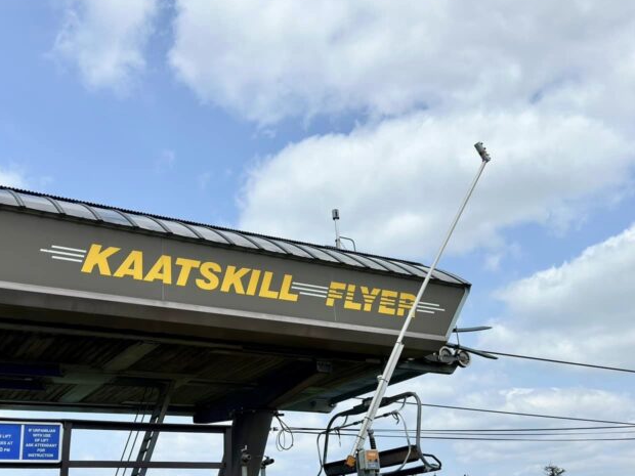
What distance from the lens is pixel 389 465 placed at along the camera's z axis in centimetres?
1143

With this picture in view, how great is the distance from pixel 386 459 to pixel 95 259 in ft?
17.4

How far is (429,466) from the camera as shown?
11.2m

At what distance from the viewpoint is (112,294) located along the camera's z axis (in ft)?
36.0

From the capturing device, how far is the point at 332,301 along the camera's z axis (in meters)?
13.1

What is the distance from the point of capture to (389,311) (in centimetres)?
1362

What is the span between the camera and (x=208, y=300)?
1180 centimetres

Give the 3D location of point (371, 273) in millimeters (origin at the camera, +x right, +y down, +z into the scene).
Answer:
(938, 645, 13431)

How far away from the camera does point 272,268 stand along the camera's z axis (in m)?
12.4

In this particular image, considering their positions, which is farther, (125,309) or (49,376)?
(49,376)

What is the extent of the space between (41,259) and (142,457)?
4.86 m

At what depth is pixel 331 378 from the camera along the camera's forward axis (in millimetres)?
14725

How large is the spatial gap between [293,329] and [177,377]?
319cm

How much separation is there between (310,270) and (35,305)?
463 centimetres

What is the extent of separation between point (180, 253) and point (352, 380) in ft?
16.9

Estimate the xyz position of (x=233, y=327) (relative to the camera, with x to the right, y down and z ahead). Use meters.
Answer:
(-1.35, 1.43, 11.97)

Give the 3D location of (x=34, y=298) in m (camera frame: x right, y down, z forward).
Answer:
(-3.97, 0.84, 10.32)

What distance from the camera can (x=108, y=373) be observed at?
1380 centimetres

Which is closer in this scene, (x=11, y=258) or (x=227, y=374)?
(x=11, y=258)

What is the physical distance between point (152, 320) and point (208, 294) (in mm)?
1028

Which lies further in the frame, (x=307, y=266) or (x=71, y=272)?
(x=307, y=266)
